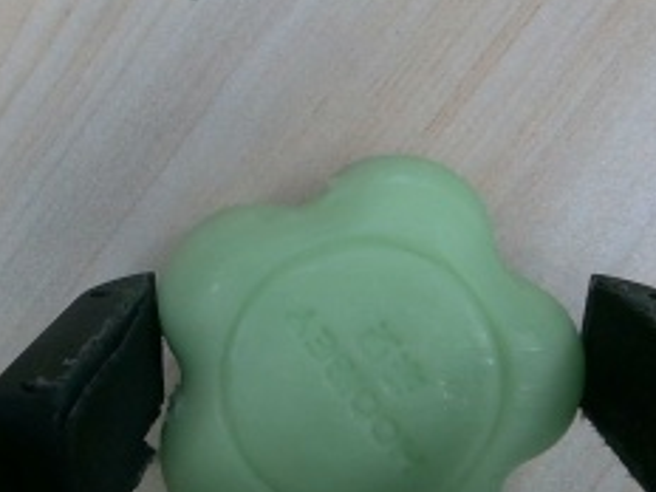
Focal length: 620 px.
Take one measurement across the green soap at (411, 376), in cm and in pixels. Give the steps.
Actual size ~ 5.2 cm
Endpoints: (182, 376), (581, 376)
Apparent size = 581 - 182 = 399 px
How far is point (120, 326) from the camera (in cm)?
7.9
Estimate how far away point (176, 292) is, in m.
0.08
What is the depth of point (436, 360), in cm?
7.3
